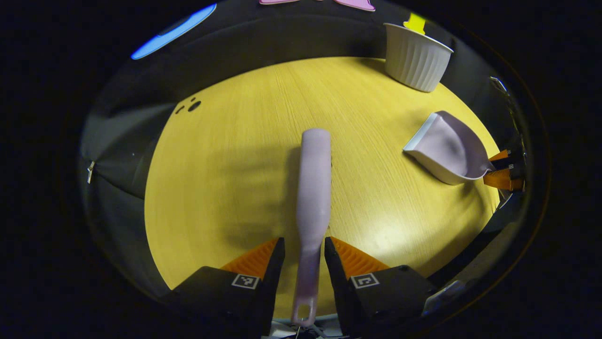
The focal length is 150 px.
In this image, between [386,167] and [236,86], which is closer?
[386,167]

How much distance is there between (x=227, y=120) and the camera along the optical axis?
0.275 m

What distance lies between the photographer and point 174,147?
0.270m

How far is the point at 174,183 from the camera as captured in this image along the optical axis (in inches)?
8.89

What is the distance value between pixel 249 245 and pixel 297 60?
0.563 m

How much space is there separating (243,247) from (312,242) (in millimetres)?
114

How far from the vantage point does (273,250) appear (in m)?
0.109

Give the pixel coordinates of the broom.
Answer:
(312, 188)

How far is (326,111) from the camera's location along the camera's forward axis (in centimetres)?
25.2

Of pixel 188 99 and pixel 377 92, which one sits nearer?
pixel 377 92

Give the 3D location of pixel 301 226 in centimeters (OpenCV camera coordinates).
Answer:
(0.1, 5.9, 12.8)

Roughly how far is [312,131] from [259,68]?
40.6 cm

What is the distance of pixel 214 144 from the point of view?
9.85 inches

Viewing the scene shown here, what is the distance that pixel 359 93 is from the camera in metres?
0.266

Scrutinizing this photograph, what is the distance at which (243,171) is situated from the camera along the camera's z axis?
219 millimetres

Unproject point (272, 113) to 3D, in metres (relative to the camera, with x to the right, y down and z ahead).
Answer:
(-0.054, -0.121, 0.265)

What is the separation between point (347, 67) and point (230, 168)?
1.396ft

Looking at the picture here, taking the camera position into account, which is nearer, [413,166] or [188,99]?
[413,166]
